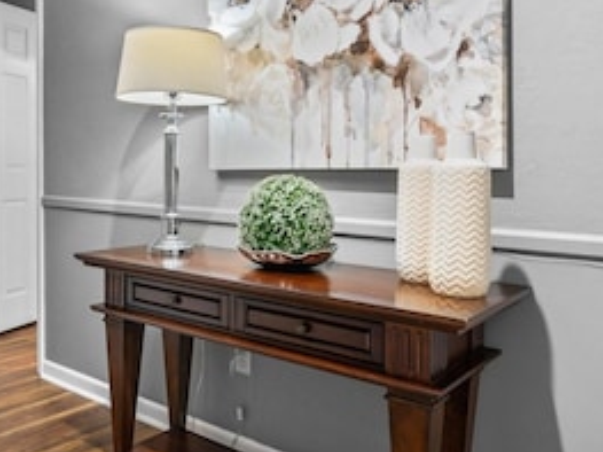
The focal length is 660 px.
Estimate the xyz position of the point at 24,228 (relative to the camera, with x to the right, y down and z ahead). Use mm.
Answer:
(-1673, 17, 3737)

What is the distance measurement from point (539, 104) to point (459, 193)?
1.15 feet

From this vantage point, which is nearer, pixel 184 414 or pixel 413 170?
pixel 413 170

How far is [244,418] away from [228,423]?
78mm

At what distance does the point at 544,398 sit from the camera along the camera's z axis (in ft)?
5.79

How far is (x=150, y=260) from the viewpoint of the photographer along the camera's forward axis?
1.98m

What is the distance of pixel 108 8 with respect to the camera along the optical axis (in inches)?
102

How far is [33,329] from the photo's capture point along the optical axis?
12.5ft

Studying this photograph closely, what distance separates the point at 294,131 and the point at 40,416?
159cm

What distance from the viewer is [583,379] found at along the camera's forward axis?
67.3 inches

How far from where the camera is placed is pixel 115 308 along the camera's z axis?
204 centimetres

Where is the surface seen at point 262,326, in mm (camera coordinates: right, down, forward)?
(-111, 252, 1702)

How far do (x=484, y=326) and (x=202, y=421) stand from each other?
1.12m

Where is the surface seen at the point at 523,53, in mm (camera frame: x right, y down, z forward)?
(533, -431, 1708)

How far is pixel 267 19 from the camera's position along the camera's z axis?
208 cm

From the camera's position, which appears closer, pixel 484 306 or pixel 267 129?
pixel 484 306

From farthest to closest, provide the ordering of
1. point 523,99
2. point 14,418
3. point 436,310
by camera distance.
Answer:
point 14,418
point 523,99
point 436,310

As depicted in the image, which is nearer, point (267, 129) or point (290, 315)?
point (290, 315)

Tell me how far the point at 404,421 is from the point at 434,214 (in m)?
0.46

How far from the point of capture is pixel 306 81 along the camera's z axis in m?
2.02

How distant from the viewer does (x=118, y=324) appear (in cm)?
207

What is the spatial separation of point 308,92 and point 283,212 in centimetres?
46

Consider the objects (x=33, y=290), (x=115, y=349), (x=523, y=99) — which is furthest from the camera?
(x=33, y=290)
